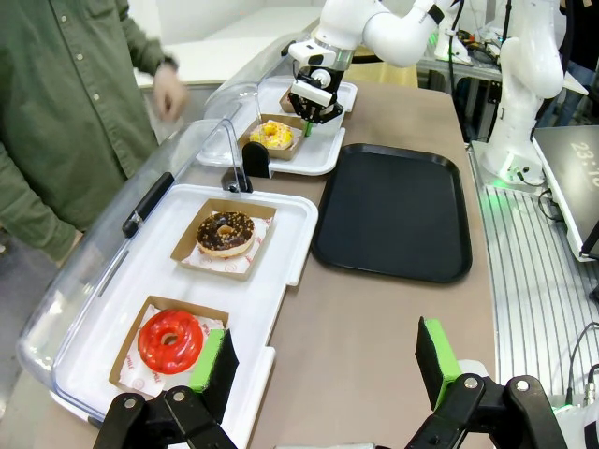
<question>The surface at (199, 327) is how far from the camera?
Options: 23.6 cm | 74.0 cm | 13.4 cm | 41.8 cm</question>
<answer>41.8 cm</answer>
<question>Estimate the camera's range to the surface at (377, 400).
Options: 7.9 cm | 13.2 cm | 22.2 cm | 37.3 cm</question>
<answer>37.3 cm</answer>
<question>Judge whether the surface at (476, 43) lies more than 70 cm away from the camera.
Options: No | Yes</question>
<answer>Yes</answer>
